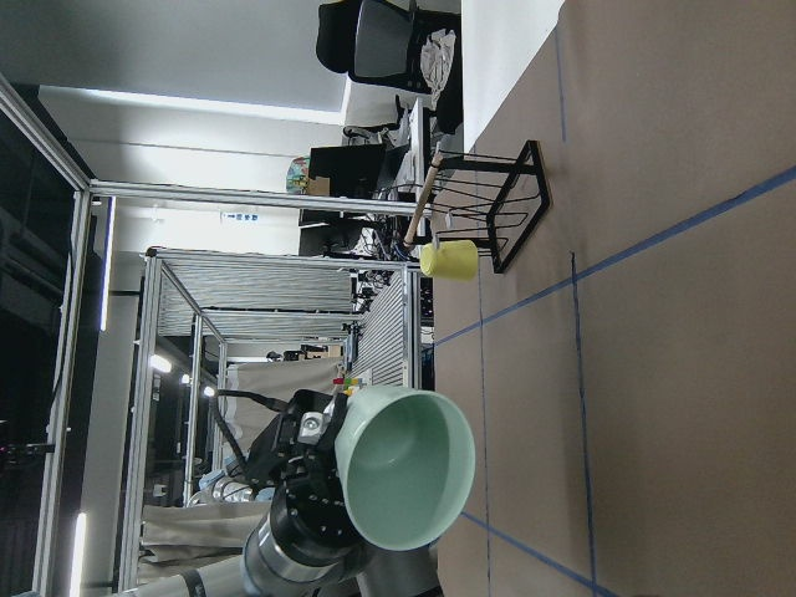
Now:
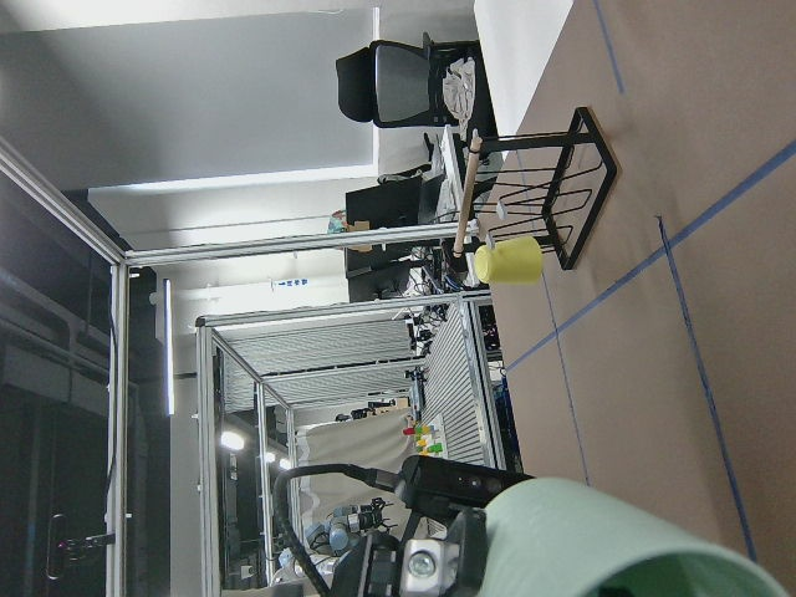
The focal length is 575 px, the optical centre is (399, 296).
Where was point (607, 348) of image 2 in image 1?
[518, 347]
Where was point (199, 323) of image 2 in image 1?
[150, 254]
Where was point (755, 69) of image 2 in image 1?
[656, 164]
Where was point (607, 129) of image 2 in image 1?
[548, 166]
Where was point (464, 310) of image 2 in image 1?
[407, 279]
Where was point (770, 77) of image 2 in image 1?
[663, 174]
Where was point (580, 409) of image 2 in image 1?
[489, 392]
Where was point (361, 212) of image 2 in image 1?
[323, 167]
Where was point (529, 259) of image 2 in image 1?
[466, 261]
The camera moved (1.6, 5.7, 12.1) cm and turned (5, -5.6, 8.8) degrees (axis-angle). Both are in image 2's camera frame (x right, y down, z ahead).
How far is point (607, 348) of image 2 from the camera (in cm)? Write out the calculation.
In image 1: (518, 347)
Lens distortion: small
Without the rotation = (518, 347) rotated by (-5, 5.6, -8.8) degrees = (590, 376)
Disparity in y = 376 - 348 = 28 px
Pixels from centre = 376 - 296 = 80 px
Depth = (focal length · move down - pixels from centre · move ahead) / disparity = (575 · 5.7 - 80 · 12.1) / 28 = (3277.5 - 968) / 28 = 2309.5 / 28 = 82.5 cm
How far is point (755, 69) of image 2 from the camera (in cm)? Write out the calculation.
In image 1: (656, 164)
Lens distortion: small
Without the rotation = (656, 164) rotated by (-5, 5.6, -8.8) degrees = (700, 168)
Disparity in y = 168 - 69 = 99 px
Pixels from centre = 168 - 296 = -128 px
Depth = (focal length · move down - pixels from centre · move ahead) / disparity = (575 · 5.7 - (-128) · 12.1) / 99 = (3277.5 - (-1548.8)) / 99 = 4826.3 / 99 = 48.8 cm
